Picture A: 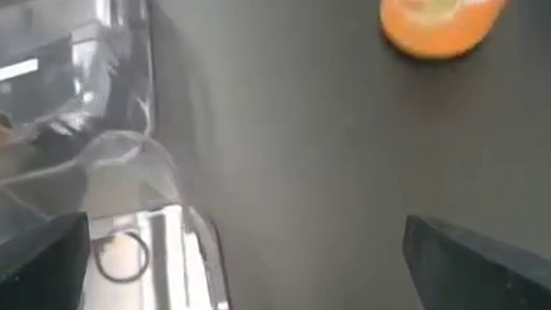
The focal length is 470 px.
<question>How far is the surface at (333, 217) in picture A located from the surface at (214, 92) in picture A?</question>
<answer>That's roughly 4.4 inches.</answer>
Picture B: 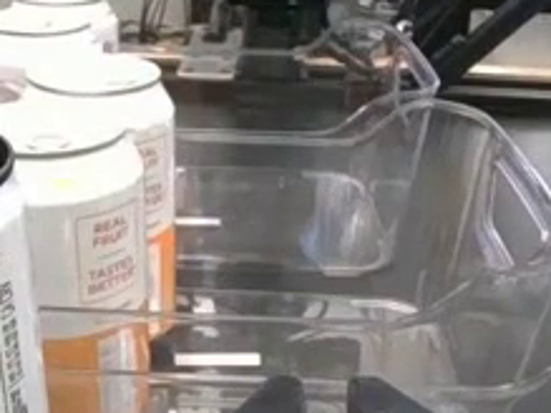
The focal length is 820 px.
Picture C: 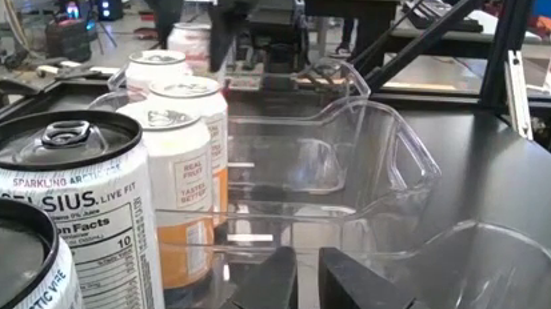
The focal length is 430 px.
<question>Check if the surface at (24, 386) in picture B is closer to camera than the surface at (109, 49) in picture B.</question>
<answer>Yes</answer>
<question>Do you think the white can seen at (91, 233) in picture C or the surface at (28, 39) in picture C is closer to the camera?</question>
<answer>The white can seen at (91, 233) in picture C is closest.</answer>
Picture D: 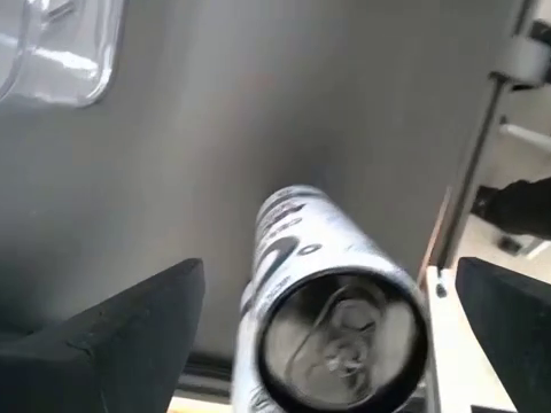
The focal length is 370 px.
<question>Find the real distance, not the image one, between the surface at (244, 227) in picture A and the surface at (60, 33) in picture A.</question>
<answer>About 8.1 inches, straight-line.</answer>
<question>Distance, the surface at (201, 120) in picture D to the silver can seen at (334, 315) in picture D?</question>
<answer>About 6.9 inches, straight-line.</answer>
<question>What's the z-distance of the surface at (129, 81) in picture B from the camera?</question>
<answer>Estimated at 11.0 inches.</answer>
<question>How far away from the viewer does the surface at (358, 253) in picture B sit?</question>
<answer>It's 17.9 inches away.</answer>
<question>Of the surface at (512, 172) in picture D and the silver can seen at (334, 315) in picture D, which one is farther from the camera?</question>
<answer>My answer is the surface at (512, 172) in picture D.</answer>
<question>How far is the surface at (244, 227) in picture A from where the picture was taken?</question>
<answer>Around 10.9 inches.</answer>
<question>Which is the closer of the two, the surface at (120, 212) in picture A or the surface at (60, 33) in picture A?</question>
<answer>That would be the surface at (120, 212) in picture A.</answer>
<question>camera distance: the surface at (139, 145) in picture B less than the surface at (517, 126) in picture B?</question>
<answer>Yes</answer>
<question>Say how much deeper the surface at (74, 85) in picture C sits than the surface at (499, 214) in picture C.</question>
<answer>Approximately 11.6 inches.</answer>
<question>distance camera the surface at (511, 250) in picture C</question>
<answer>The depth is 7.9 inches.</answer>
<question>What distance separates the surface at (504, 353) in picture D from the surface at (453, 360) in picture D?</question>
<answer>I'd say 6.9 inches.</answer>
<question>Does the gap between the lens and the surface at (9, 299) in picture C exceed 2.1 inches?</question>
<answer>Yes</answer>
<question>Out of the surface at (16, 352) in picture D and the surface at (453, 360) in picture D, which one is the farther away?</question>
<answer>Probably the surface at (453, 360) in picture D.</answer>
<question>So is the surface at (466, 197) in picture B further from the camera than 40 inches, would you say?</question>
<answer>No</answer>
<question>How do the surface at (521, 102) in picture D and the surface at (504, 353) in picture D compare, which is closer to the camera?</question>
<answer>I'd say the surface at (504, 353) in picture D.</answer>
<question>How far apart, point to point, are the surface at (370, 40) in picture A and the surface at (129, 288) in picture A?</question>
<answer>Looks like 8.5 inches.</answer>
